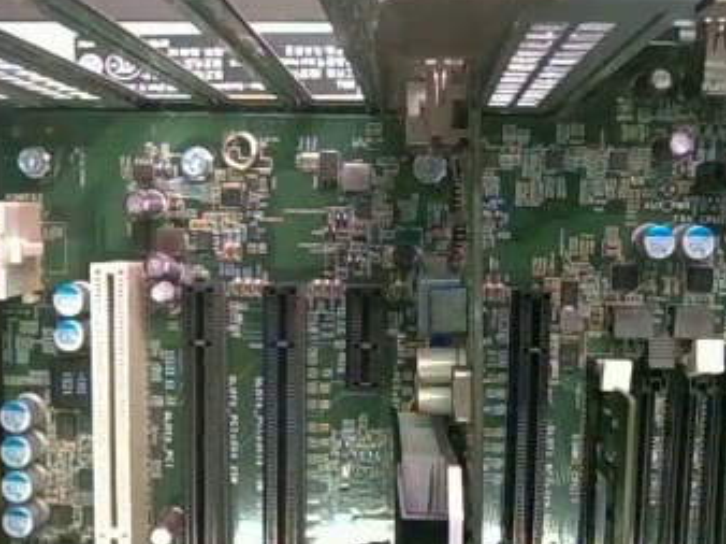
From the viewpoint of this photo, point x=370, y=162 is 21 cm away.
From the viewpoint of this photo, point x=28, y=388 is 22 cm away.
From the viewpoint of this photo, point x=69, y=478 is 22 cm away.
From the viewpoint of this photo, point x=664, y=170 is 21 cm away.
From the viewpoint of this photo, point x=108, y=506 is 21 cm away.
From the viewpoint of this photo, point x=531, y=125 is 21 cm away.
